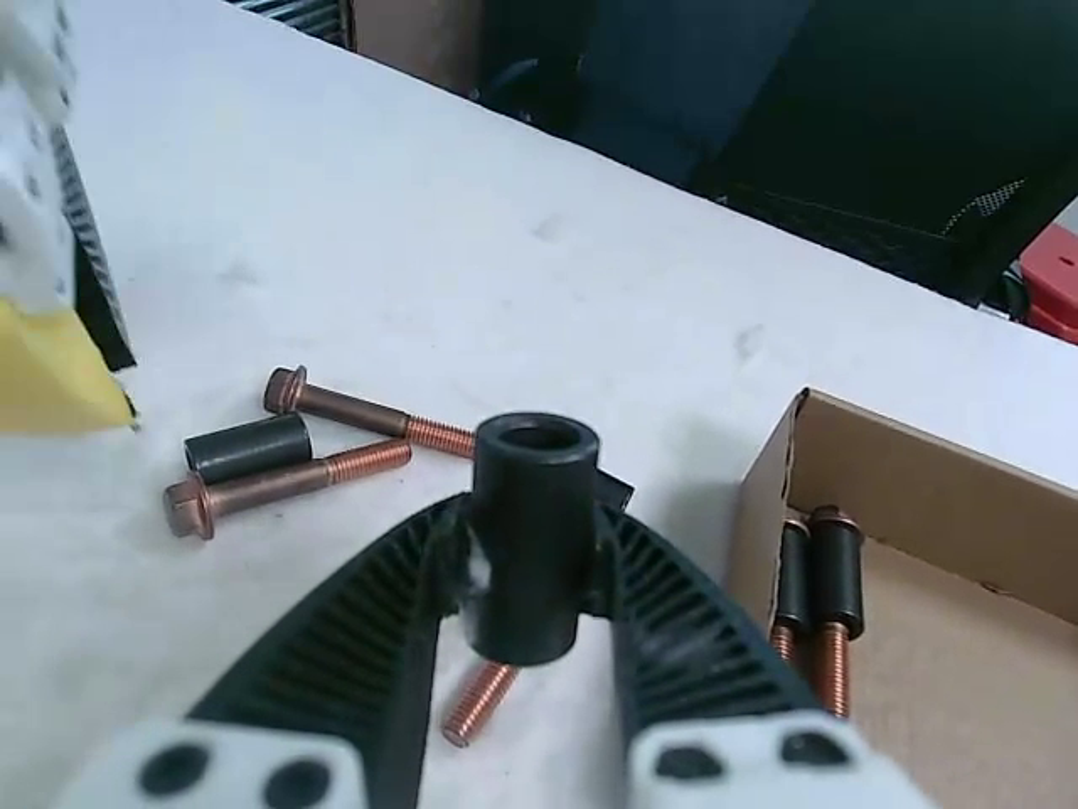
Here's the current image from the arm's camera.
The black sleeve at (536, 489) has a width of 0.020 m.
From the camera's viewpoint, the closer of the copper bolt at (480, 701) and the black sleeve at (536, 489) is the black sleeve.
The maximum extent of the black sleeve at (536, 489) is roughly 0.043 m.
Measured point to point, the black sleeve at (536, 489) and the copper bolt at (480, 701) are 0.108 m apart.
